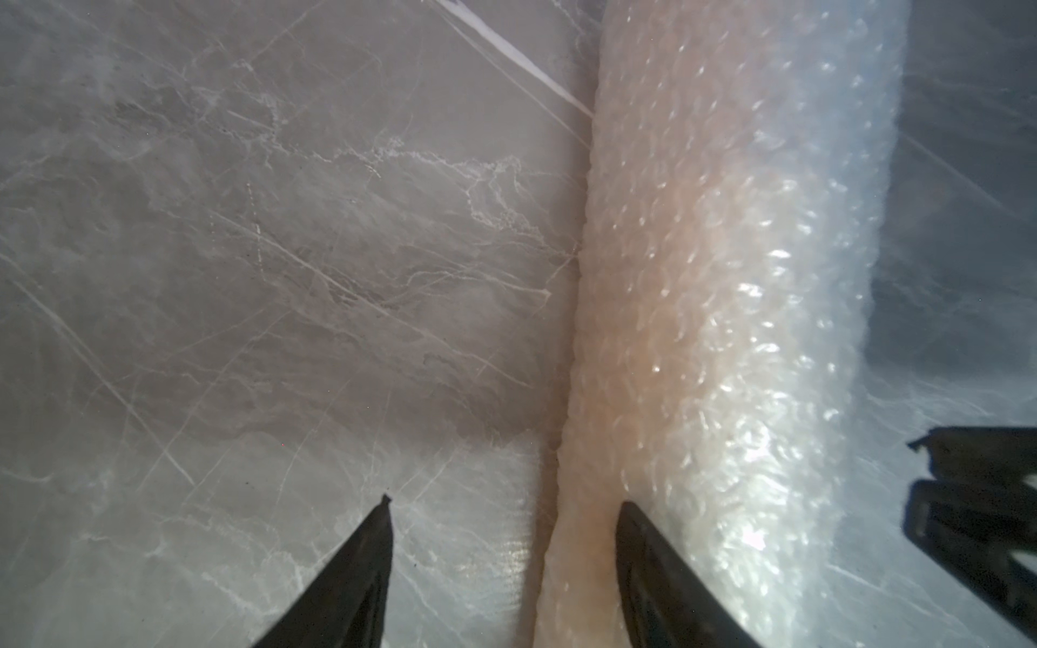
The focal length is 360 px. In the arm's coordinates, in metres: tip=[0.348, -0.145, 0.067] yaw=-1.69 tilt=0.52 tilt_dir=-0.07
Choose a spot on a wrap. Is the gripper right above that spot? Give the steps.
Wrap: pixel (729, 282)
Spot straight below the gripper: (514, 459)
Gap right in the picture ≈ 0.055 m
Gap up in the picture ≈ 0.058 m
Picture right, in the arm's axes = (cos(yaw), sin(yaw)) = (cos(-1.69), sin(-1.69)) = (-0.119, -0.993)
Picture up, in the arm's axes = (-sin(yaw), cos(yaw)) = (0.993, -0.119)
Move = gap right × picture right + gap up × picture up = 0.055 × (-0.119, -0.993) + 0.058 × (0.993, -0.119) = (0.051, -0.062) m
Target = tip + move = (0.348, -0.145) + (0.051, -0.062) = (0.399, -0.207) m
Distance to move = √(0.051² + (-0.062)²) = 0.080 m
Lined up (within 0.02 m)? 0.080 ≥ 0.02, so no
